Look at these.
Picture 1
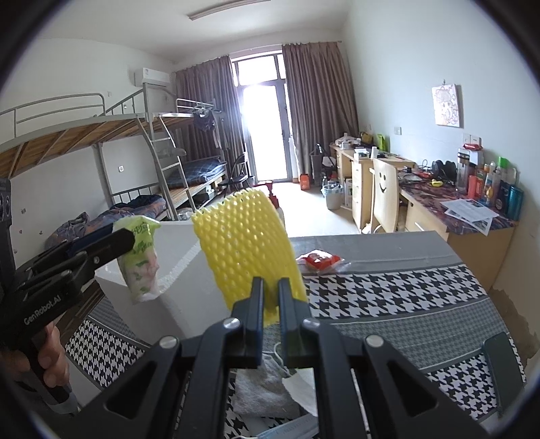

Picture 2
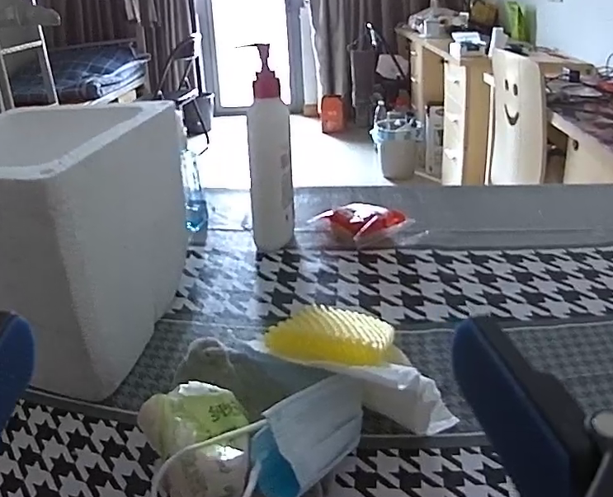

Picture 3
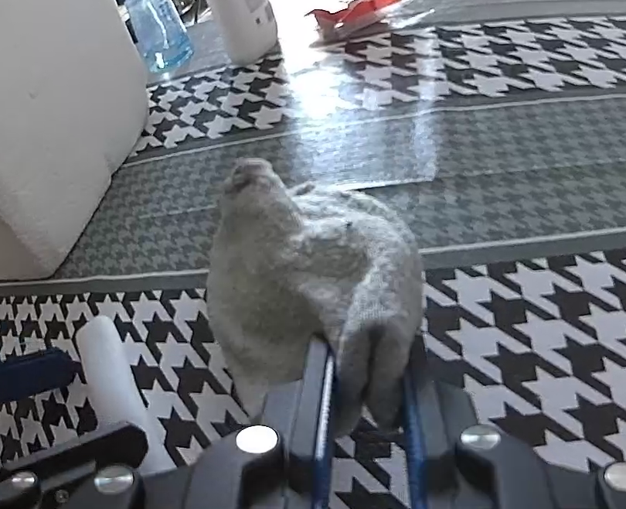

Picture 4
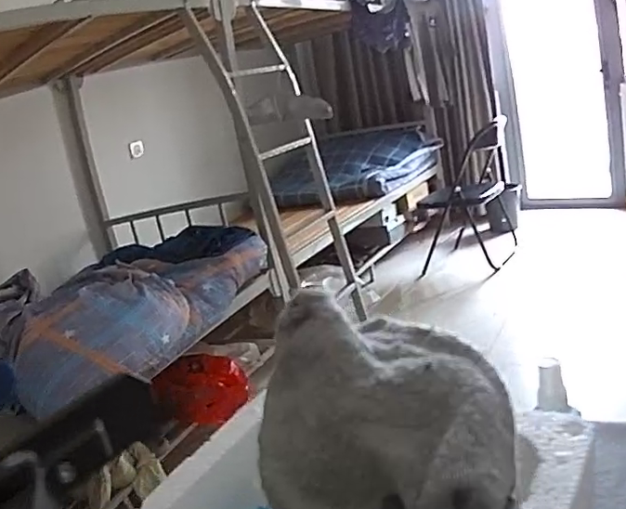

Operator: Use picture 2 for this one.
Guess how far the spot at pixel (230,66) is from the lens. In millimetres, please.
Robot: 3872 mm
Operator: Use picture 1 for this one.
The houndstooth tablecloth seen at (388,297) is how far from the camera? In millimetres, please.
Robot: 327 mm
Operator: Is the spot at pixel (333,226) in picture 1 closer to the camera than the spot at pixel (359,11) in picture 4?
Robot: yes
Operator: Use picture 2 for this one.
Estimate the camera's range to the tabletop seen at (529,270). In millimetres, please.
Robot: 447 mm
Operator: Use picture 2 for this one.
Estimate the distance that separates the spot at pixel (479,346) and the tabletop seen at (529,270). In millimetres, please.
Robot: 388 mm
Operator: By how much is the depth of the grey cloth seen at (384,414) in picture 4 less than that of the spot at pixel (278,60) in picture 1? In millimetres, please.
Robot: 2766 mm
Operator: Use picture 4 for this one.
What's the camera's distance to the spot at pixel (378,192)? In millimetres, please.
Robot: 3072 mm
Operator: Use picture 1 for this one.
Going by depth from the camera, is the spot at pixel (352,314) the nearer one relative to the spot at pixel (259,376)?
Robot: no
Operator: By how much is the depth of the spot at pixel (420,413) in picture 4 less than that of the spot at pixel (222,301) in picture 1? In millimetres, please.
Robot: 179 mm
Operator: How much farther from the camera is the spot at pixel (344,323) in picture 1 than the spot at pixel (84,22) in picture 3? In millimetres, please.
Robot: 40 mm
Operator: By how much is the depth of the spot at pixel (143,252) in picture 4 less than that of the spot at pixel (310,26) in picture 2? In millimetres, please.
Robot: 1386 mm
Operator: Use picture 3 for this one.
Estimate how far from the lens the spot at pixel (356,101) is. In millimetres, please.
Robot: 282 mm
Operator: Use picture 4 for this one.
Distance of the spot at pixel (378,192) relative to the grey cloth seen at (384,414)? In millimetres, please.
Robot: 2989 mm
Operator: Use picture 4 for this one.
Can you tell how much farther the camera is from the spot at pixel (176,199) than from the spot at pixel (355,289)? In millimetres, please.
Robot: 803 mm
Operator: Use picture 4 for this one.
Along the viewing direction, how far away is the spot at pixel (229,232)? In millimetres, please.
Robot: 2068 mm
